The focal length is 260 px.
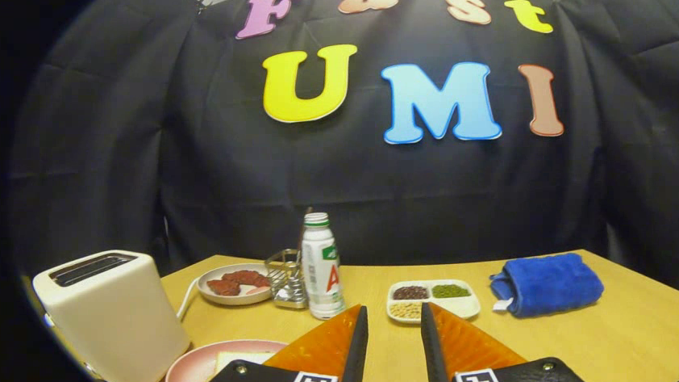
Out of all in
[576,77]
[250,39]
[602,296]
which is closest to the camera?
[602,296]

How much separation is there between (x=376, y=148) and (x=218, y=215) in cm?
57.1

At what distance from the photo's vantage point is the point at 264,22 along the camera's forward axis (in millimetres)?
811

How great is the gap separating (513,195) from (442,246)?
0.891 ft

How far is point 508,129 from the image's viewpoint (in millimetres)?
631

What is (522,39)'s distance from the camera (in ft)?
1.96

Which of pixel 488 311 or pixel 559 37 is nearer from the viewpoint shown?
pixel 488 311

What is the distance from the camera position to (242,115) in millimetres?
801

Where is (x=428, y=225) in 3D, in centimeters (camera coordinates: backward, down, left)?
(-69.4, 11.0, -24.4)

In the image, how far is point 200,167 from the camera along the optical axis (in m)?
0.83

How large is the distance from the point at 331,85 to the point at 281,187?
0.38 metres

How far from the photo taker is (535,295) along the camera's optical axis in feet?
0.94

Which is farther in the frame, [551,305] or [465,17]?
[465,17]

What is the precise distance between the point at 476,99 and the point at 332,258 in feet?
2.08

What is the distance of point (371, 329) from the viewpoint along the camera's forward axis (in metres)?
0.36

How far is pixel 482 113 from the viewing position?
0.65 metres

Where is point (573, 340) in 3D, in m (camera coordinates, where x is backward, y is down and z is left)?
(-0.193, 0.240, -0.306)
